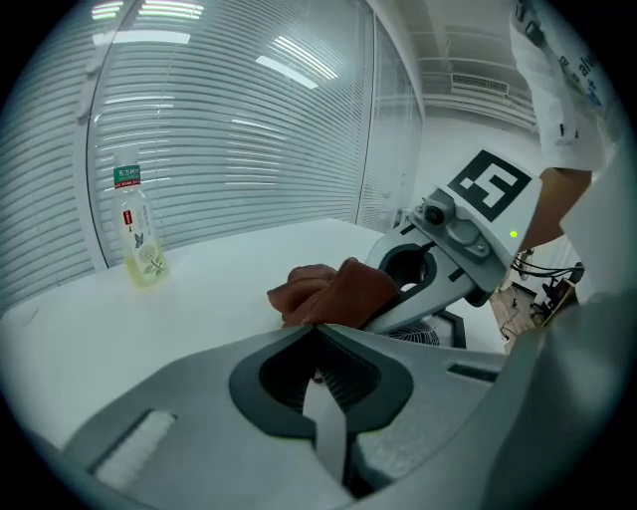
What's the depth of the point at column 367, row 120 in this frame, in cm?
Close to 69 centimetres.

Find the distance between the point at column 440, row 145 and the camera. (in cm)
213 centimetres from the camera.

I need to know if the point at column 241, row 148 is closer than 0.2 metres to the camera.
No.

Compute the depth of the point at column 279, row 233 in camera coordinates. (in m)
Depth: 0.45 metres.

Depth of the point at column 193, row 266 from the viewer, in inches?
Its depth is about 9 inches.

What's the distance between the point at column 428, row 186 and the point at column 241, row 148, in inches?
About 128 inches apart.

